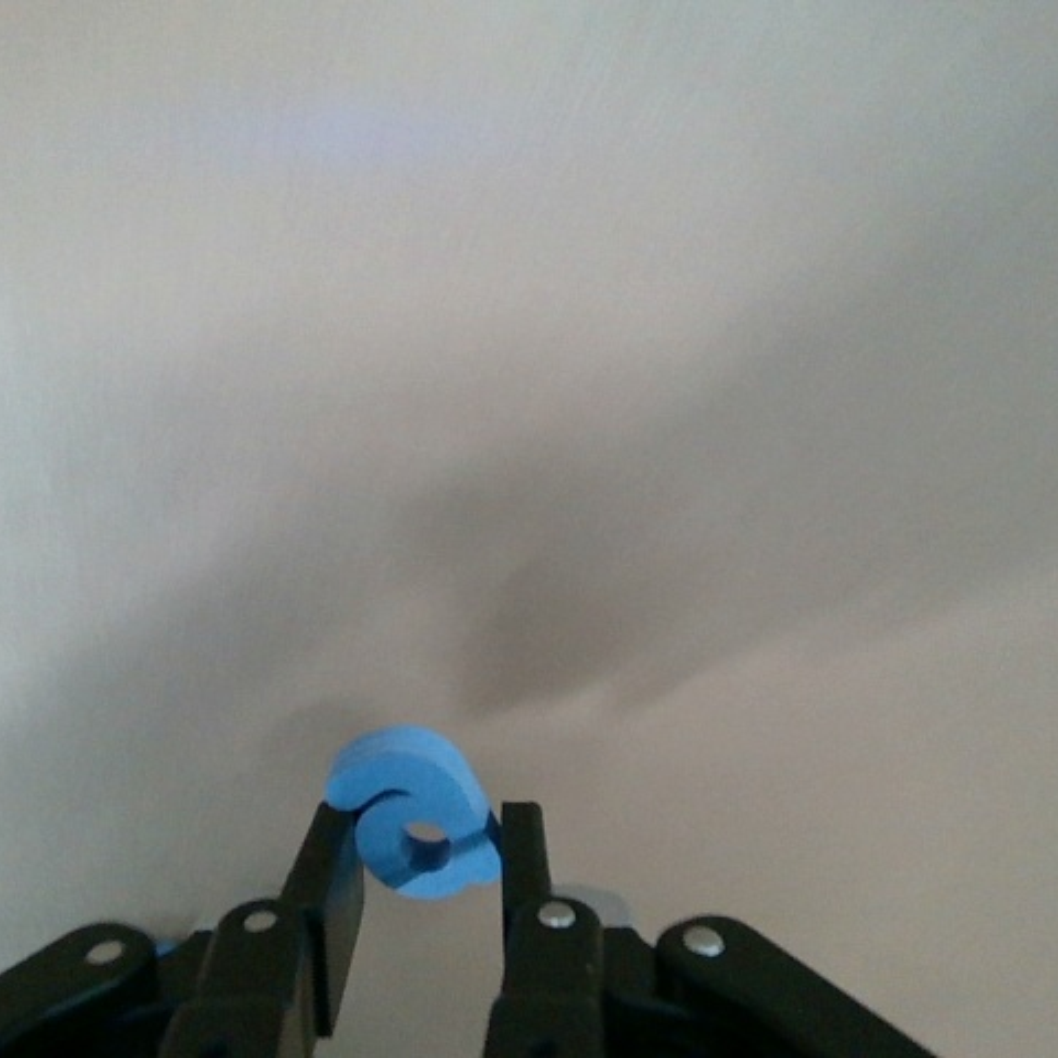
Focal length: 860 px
Question: is the small round blue letter at [408, 814] thinner than 2 inches across
a: Yes
b: No
Answer: a: Yes

Question: what depth is the small round blue letter at [408, 814] at
a: 3.2 inches
b: 19.0 inches
c: 10.5 inches
d: 5.8 inches
Answer: d: 5.8 inches

